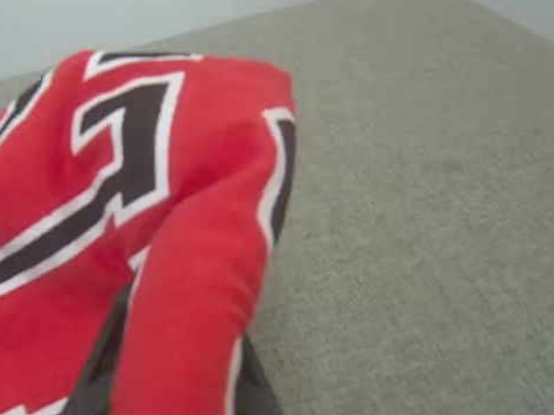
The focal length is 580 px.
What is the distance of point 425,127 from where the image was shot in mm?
258

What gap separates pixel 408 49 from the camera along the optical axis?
32.1 centimetres

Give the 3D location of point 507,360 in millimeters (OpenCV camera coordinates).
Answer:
(64, 43, 165)

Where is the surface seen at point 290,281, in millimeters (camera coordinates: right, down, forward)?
(4, 24, 188)

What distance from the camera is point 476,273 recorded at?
190 mm

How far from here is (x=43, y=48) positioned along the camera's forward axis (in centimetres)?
48.8

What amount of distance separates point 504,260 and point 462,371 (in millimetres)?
48

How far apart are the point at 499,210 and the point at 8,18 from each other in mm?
421

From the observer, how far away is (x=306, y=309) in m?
0.18

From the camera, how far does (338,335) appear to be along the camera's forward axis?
172 mm

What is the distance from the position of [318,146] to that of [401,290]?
0.08 metres

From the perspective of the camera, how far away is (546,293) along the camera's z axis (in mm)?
184

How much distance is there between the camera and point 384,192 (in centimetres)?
22.3

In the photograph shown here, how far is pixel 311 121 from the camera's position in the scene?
26.4cm

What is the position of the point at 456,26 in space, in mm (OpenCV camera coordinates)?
(96, -97, 344)
